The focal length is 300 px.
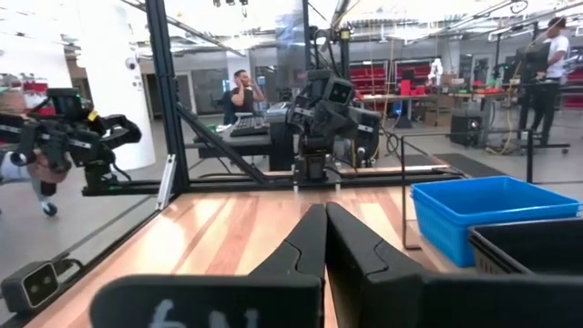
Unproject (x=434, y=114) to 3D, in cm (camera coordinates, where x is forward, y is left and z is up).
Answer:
(458.1, -215.3, 81.0)

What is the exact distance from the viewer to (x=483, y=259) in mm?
278

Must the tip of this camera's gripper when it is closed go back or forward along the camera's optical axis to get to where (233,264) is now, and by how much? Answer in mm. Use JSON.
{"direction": "forward", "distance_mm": 353}

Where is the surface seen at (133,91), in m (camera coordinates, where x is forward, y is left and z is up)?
(3.893, 2.161, 0.993)

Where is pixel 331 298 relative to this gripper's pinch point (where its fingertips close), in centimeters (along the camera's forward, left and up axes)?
(26.5, -3.4, -14.9)

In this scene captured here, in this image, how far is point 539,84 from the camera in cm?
406.0

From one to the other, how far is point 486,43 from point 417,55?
101.2 centimetres

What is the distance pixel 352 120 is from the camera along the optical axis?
56.9 cm

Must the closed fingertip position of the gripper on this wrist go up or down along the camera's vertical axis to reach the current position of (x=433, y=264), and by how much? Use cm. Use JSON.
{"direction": "down", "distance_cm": 12.3}

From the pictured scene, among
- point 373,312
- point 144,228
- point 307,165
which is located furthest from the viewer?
point 307,165

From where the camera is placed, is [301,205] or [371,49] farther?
[371,49]

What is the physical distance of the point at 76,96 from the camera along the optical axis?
0.723 meters

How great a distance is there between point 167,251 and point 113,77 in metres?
4.085

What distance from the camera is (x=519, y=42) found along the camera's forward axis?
4.244 meters

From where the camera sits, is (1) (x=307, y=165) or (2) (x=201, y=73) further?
(2) (x=201, y=73)

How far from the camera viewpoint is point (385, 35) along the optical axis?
4432 mm

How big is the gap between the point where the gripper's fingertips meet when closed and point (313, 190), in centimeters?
66.6

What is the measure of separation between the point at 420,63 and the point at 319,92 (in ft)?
14.809

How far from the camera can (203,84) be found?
4.389m

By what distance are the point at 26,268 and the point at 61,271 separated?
0.048 meters

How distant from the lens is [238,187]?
0.813 m

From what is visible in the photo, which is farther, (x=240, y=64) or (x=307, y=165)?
(x=240, y=64)

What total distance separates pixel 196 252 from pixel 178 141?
0.369m

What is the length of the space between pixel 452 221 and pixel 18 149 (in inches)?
32.88

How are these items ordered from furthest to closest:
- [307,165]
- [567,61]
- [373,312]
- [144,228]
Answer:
[567,61] > [307,165] > [144,228] > [373,312]

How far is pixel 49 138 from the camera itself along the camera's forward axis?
66.4 centimetres

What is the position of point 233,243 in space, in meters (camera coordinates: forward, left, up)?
(0.529, 0.112, -0.139)
